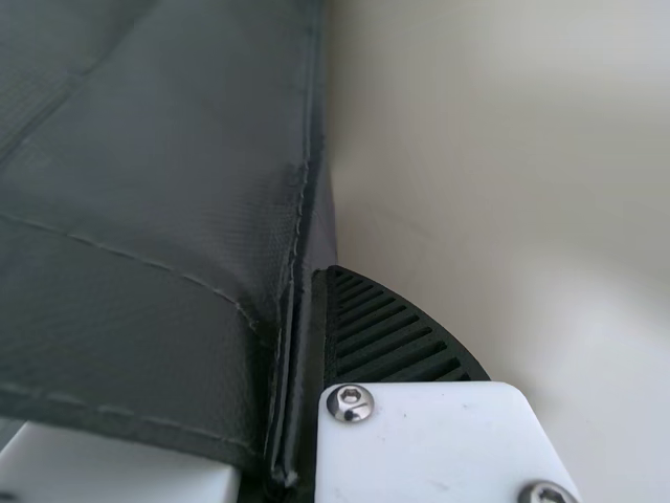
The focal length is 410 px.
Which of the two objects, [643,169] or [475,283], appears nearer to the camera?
[643,169]

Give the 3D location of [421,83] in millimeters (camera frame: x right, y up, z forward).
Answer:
(51, 99, 242)

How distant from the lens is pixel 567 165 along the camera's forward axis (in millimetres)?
173

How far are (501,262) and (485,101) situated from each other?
0.281 feet

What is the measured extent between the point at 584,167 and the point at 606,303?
0.185ft

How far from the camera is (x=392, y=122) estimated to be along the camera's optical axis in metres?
0.252

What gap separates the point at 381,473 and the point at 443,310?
0.485ft

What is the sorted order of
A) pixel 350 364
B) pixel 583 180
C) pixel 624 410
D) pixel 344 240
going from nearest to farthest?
pixel 350 364 → pixel 624 410 → pixel 583 180 → pixel 344 240

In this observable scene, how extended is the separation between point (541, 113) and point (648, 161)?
50mm

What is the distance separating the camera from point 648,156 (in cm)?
15.3

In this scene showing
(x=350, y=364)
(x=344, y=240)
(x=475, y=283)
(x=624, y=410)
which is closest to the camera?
(x=350, y=364)

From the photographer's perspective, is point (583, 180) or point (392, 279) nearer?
point (583, 180)

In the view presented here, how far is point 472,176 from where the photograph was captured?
20.3 cm

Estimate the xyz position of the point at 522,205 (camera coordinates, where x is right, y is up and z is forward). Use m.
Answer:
(0.083, 0.020, 0.182)

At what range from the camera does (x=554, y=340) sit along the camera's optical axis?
16.0 centimetres

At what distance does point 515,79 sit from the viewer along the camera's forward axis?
200 millimetres

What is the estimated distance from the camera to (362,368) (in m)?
0.080

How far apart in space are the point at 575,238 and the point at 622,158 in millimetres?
35

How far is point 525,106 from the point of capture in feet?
0.632

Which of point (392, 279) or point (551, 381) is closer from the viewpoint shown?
point (551, 381)

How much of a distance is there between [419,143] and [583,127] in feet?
0.275

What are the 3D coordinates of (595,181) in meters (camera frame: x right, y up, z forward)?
(0.104, 0.028, 0.163)

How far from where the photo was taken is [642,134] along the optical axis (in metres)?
0.156
